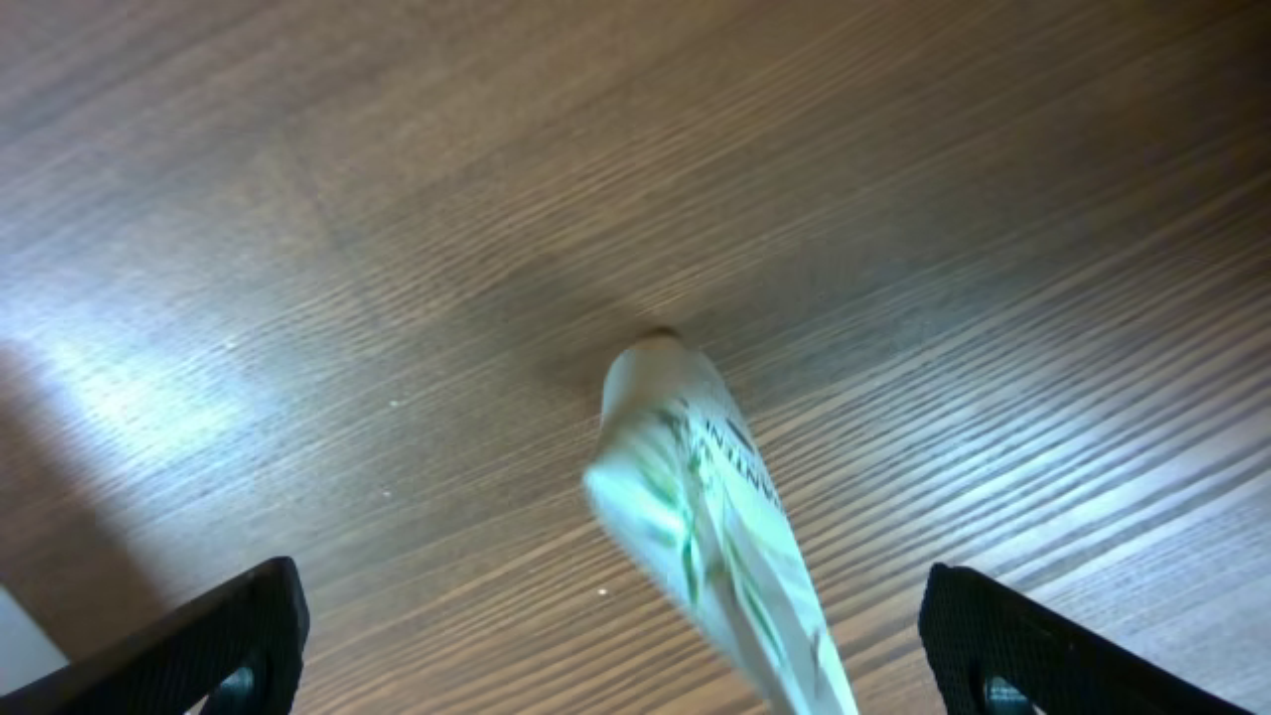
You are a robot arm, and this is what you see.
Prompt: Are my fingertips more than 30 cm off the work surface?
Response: no

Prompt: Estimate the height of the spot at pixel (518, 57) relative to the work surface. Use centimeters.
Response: 0.0

